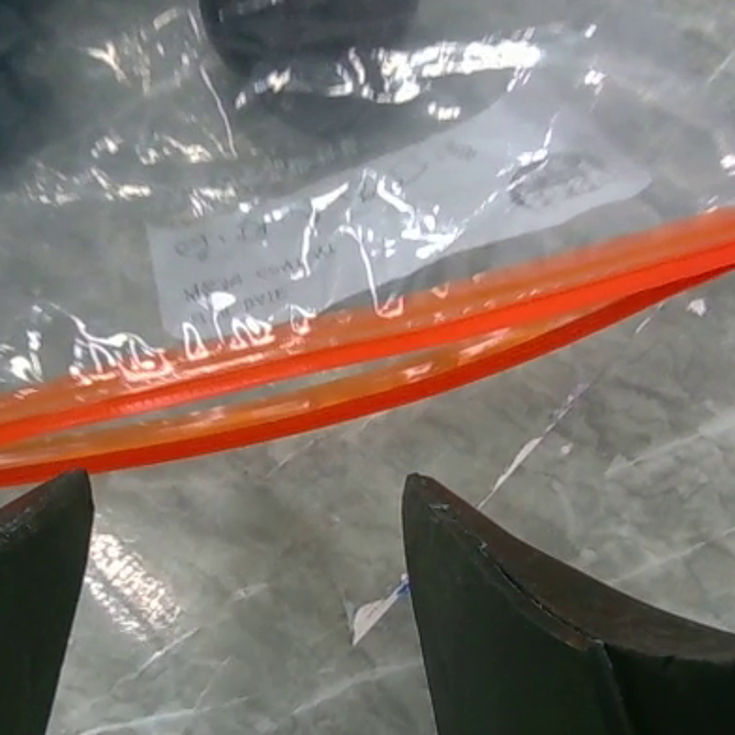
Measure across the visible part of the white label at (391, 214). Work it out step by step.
Physical size ~ 15.3 cm
Opposite edges: (159, 300), (603, 138)
Size in the image = sqrt((603 - 159)**2 + (300 - 138)**2) = 473 px
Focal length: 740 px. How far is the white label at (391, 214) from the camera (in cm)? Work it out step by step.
Distance from the camera = focal length * physical size / size in the image = 740 * 15.3 / 473 = 23.9 cm
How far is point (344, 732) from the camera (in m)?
0.212
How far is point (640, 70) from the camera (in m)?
0.240
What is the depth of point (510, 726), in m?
0.081
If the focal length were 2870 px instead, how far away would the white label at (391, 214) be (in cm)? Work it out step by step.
Distance from the camera = focal length * physical size / size in the image = 2870 * 15.3 / 473 = 92.8 cm
